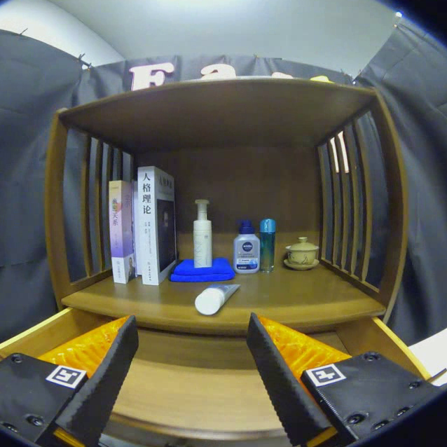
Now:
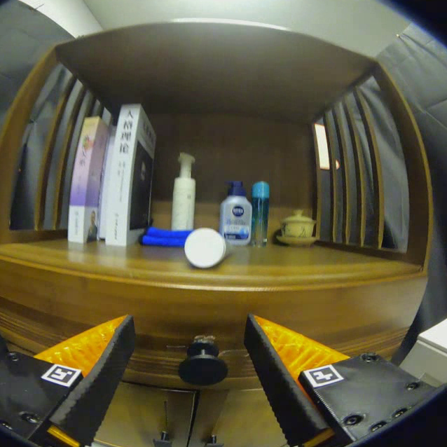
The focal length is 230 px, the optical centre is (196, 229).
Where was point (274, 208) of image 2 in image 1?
[284, 234]
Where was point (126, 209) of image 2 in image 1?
[155, 257]
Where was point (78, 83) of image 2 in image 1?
[94, 140]
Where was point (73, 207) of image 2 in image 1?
[114, 258]
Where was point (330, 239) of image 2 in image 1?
[331, 262]
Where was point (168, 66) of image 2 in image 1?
[171, 120]
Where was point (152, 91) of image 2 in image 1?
[165, 137]
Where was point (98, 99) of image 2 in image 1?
[116, 147]
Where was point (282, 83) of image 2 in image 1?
[280, 121]
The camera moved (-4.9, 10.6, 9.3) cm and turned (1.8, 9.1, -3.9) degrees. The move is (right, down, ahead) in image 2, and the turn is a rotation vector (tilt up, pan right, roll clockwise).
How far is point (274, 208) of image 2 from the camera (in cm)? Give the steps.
In image 1: (284, 234)
Lens distortion: too large to triangulate
Depth ~ 53.7 cm
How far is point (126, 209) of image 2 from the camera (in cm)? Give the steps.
In image 1: (155, 257)
Lens distortion: too large to triangulate
Depth ~ 33.5 cm
